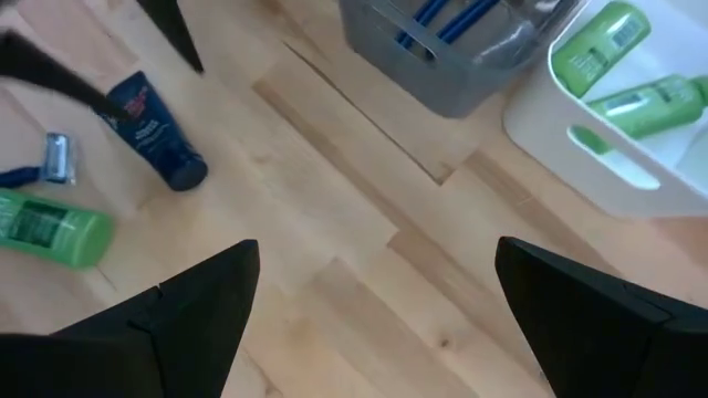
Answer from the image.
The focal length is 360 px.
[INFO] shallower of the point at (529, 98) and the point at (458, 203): the point at (529, 98)
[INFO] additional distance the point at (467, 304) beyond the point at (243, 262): 0.153 m
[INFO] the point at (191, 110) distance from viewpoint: 0.270 m
